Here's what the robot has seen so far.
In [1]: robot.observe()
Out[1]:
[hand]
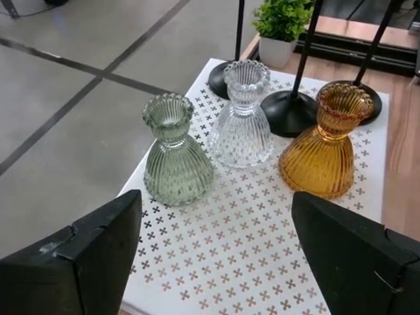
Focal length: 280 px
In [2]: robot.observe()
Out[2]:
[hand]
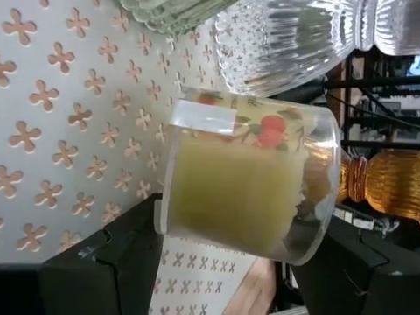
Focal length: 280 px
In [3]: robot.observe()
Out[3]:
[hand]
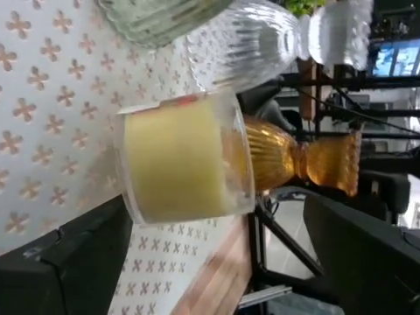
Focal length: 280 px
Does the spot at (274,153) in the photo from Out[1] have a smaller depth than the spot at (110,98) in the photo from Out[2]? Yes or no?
No.
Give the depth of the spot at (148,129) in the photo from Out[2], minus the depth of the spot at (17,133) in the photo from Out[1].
-158.6 centimeters.
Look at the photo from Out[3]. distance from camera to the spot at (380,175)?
33.5 centimeters.
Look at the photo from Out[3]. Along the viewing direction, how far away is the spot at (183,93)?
16.0 centimeters.
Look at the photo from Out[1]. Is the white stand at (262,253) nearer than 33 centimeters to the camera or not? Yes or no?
Yes.
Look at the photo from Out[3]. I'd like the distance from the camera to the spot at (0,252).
8.0 centimeters.
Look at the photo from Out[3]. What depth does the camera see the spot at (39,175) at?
8.9 centimeters.
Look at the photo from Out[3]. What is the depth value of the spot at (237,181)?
9.9 centimeters.
